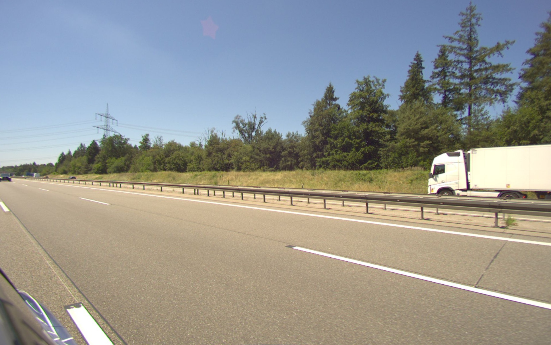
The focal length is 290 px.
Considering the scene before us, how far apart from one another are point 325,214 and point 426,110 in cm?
4928

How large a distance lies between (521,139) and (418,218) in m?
44.9

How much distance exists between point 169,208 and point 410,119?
47.4 m

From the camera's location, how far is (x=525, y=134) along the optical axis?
4175 centimetres

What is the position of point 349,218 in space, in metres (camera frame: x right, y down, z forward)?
(2.65, 1.56, 9.75)

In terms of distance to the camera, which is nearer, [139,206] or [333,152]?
[139,206]

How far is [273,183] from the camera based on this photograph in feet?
151

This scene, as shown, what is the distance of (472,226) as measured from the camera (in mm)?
8178

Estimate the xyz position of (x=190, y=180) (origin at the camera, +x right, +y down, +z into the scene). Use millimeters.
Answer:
(-18262, 1906, 65247)

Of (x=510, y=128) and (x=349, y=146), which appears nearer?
(x=510, y=128)

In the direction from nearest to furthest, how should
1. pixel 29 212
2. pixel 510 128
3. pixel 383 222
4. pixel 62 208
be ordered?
1. pixel 383 222
2. pixel 29 212
3. pixel 62 208
4. pixel 510 128

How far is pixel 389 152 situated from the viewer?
50422mm

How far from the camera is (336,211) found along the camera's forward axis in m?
12.0

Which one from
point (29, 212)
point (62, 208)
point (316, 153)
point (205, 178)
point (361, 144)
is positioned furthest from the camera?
point (205, 178)

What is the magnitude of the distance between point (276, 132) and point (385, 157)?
1299 inches

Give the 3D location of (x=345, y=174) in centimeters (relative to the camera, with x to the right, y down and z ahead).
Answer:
(1021, 42, 3967)

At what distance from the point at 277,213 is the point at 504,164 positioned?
17.9m

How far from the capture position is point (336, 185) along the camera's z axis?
37967mm

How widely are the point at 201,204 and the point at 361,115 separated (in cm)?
4497

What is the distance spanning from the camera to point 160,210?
1192cm

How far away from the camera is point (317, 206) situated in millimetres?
13594

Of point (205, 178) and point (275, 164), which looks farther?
point (275, 164)

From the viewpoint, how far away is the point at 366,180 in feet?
118
